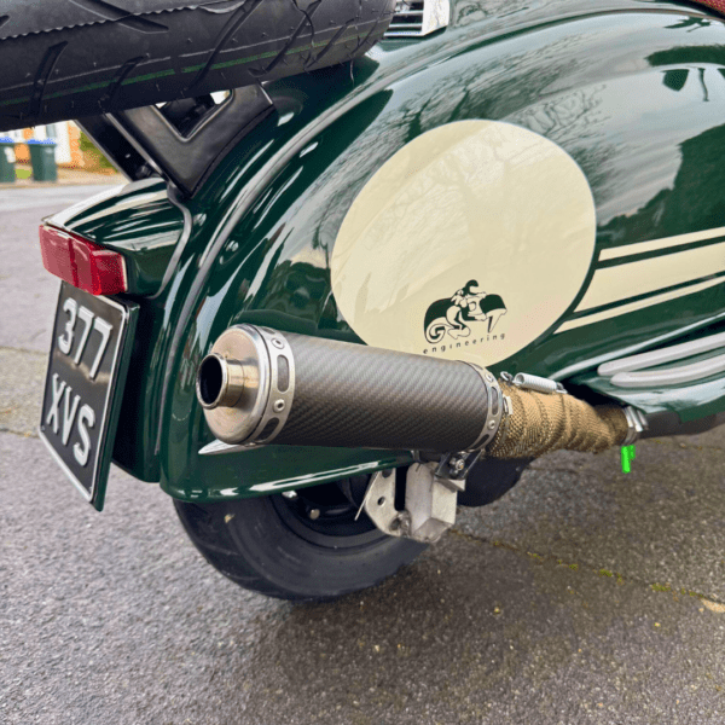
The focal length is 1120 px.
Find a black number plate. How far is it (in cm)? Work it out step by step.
Pixel: (86, 387)
Opposite edges: (83, 496), (91, 295)
Size in pixels = √((91 − 83)² + (496 − 295)²) = 201 px
Physical size ≈ 19.9 cm
Depth = focal length × physical size ÷ size in pixels = 1120 × 19.9 ÷ 201 = 110.9 cm
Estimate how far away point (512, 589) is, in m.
1.316
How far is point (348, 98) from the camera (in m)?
1.045
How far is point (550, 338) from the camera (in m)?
1.145
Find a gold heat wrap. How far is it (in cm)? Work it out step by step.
Pixel: (555, 425)
Opposite edges: (500, 425), (627, 424)
Size in pixels = √((627 − 500)² + (425 − 424)²) = 127 px
Physical size ≈ 12.0 cm
Depth = focal length × physical size ÷ size in pixels = 1120 × 12.0 ÷ 127 = 105.8 cm
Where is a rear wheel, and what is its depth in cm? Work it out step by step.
Pixel: (297, 541)
Opposite edges: (184, 527), (421, 551)
Size in pixels = √((421 − 184)² + (551 − 527)²) = 238 px
Physical size ≈ 25.3 cm
Depth = focal length × physical size ÷ size in pixels = 1120 × 25.3 ÷ 238 = 119.1 cm
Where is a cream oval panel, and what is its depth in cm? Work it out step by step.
Pixel: (464, 244)
Opposite edges: (343, 314), (583, 174)
Size in pixels = √((583 − 343)² + (314 − 174)²) = 278 px
Physical size ≈ 26.3 cm
Depth = focal length × physical size ÷ size in pixels = 1120 × 26.3 ÷ 278 = 106.0 cm
